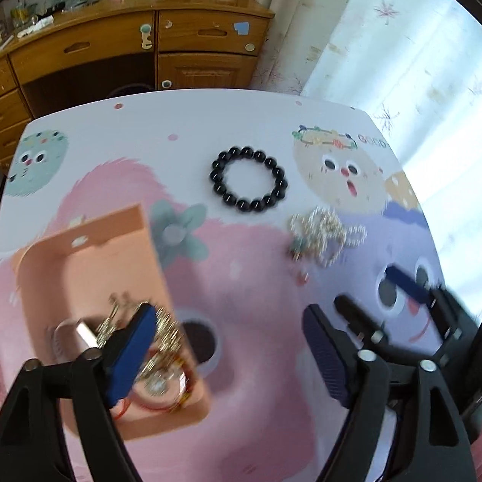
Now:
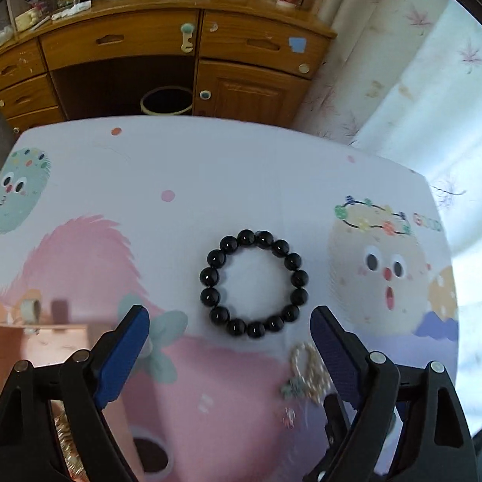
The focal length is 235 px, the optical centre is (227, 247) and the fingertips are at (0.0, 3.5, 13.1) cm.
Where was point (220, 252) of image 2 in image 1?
[220, 160]
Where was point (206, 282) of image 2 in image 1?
[214, 180]
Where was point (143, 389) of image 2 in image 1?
[183, 270]
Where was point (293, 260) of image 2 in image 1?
[270, 162]
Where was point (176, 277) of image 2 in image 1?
[192, 183]
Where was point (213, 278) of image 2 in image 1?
[219, 176]
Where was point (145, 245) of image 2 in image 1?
[164, 168]
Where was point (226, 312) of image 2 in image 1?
[233, 196]
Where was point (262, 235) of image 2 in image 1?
[245, 149]
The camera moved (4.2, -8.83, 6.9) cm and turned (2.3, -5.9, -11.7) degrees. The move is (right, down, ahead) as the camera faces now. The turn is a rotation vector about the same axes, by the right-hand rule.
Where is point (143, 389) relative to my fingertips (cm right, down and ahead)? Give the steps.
In image 1: (183, 270)
Lens distortion: too large to triangulate
Depth: about 15.0 cm
Right of the camera: about -6.6 cm
Down from the camera: about 11.2 cm
From the fingertips = (right, down, depth) - fingertips = (-6.6, 11.2, 15.0) - (0.0, 3.5, 13.1) = (-6.6, 7.7, 1.9) cm
Between the fingers? no
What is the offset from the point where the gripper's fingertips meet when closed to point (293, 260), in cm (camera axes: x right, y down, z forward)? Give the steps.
In image 1: (270, 162)
Lens distortion: too large to triangulate
Depth: about 19.0 cm
Right of the camera: about 5.5 cm
Down from the camera: about 1.1 cm
From the fingertips = (right, down, depth) - fingertips = (5.5, 1.1, 19.0) - (0.0, 3.5, 13.1) = (5.5, -2.4, 5.9) cm
Between the fingers? no
